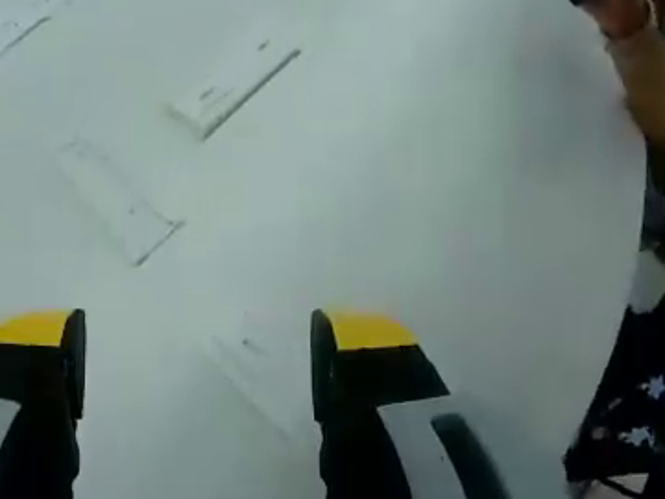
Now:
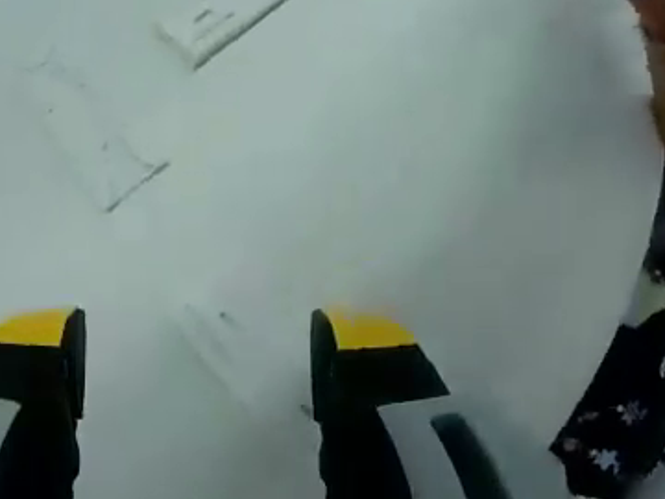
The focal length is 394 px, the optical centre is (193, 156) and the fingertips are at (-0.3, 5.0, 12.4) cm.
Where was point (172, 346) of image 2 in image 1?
[203, 374]
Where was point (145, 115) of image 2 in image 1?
[164, 181]
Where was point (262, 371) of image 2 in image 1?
[295, 397]
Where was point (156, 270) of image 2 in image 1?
[183, 310]
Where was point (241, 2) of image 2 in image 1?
[239, 78]
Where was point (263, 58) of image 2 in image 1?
[262, 123]
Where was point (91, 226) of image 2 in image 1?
[121, 277]
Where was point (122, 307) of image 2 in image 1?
[154, 342]
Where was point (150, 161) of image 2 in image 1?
[171, 219]
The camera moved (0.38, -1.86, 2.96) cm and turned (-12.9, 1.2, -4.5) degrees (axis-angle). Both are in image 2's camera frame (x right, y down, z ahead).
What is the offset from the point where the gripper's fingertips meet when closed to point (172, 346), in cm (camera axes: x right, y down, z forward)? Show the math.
Match in image 1: (203, 374)
Lens distortion: too large to triangulate
Estimated depth: about 17.0 cm
Right of the camera: about -1.0 cm
Down from the camera: about 9.0 cm
Offset = (right, down, depth) - fingertips = (-1.0, 9.0, 17.0) - (-0.3, 5.0, 12.4) = (-0.7, 4.0, 4.6) cm
Between the fingers? no
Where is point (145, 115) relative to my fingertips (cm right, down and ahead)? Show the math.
Match in image 1: (164, 181)
Lens distortion: small
Corrected for the turn = (164, 181) rotated by (12.9, -1.2, 4.5) degrees = (157, 89)
Parallax in y = 89 - 115 = -26 px
Pixels from centre = 89 - 156 = -67 px
Depth = (focal length * move down - pixels from centre * move ahead) / parallax = (394 * (-1.86) - (-67) * 2.96) / (-26) = (-732.84 - (-198.32)) / (-26) = -534.52 / (-26) = 20.6 cm
Right of the camera = (x - centre x) * depth / focal length = (145 - 193) * 20.6 / 394 = -2.5 cm
Down from the camera = (y - centre y) * depth / focal length = (115 - 156) * 20.6 / 394 = -2.1 cm
Offset = (right, down, depth) - fingertips = (-2.5, -2.1, 20.6) - (-0.3, 5.0, 12.4) = (-2.2, -7.1, 8.2) cm
Between the fingers? no
